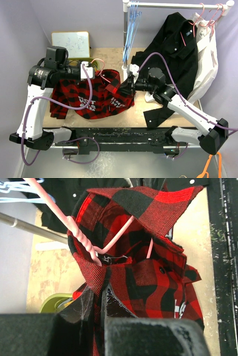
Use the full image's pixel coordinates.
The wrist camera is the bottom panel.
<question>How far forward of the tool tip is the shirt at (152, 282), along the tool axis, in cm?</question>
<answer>approx. 3.9 cm</answer>
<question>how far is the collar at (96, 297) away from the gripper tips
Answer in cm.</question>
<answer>approx. 3.5 cm</answer>
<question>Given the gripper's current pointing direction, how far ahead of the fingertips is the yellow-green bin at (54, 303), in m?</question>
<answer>approx. 0.130 m</answer>
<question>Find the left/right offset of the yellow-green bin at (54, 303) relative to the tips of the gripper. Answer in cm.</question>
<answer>left 14.7 cm</answer>
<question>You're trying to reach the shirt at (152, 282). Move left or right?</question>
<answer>right</answer>
